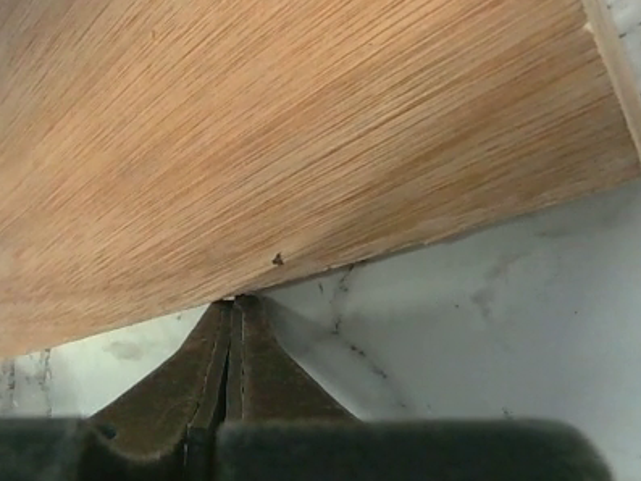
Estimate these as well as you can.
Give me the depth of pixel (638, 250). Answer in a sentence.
The depth is 10.0 cm.

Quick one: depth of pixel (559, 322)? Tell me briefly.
Depth: 10.9 cm.

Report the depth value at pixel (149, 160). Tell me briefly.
Maybe 15.3 cm.

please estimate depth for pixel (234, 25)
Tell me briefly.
Somewhere near 12.9 cm.

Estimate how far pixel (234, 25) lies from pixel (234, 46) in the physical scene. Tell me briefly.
Roughly 0.4 cm.

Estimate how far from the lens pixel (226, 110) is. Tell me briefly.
Approximately 13.5 cm.

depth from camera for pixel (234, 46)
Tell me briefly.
Looks like 13.0 cm.

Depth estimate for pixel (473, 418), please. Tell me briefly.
Around 12.2 cm.

